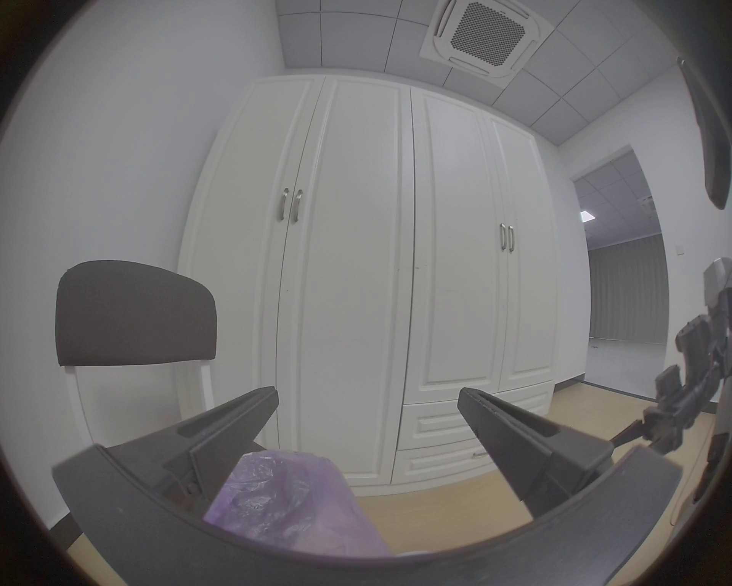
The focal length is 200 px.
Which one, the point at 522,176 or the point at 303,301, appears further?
the point at 522,176

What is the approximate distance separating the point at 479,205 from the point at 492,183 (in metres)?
0.152

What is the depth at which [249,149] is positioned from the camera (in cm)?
54.9

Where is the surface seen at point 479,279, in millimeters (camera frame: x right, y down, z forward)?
(395, -50, 631)

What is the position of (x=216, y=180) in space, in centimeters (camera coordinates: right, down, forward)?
(-52.6, -39.9, 53.2)

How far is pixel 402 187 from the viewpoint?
0.609 metres

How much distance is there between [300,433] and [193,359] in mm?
392

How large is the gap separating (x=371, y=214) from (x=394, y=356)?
441 millimetres

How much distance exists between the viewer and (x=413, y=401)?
0.582 meters

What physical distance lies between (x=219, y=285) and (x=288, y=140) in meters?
0.552

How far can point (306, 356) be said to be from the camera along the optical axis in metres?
0.550

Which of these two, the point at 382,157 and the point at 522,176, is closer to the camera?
the point at 382,157

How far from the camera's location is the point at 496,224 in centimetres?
65.2

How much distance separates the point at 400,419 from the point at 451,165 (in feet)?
3.061

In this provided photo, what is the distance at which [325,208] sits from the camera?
0.574 m

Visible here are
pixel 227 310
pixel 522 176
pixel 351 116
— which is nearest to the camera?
pixel 227 310

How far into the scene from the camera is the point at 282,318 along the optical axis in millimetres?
546

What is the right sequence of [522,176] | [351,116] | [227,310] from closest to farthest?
1. [227,310]
2. [351,116]
3. [522,176]

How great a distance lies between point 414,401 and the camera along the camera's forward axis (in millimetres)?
582

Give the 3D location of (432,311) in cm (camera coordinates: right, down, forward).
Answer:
(21.0, 5.4, 60.2)

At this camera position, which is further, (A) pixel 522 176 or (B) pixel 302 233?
(A) pixel 522 176

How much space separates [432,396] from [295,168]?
2.882 ft

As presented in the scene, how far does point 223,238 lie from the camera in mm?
531
